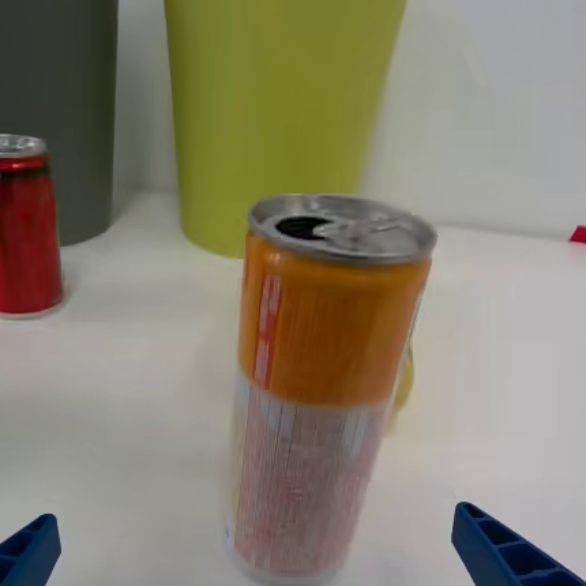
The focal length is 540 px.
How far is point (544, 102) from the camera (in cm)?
53.0
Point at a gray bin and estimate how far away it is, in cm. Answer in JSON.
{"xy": [22, 68], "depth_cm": 36.5}
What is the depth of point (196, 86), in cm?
40.4
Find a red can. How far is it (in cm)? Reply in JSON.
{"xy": [7, 225], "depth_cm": 31.4}
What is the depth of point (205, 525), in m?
0.224
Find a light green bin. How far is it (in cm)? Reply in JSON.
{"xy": [281, 75], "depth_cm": 37.8}
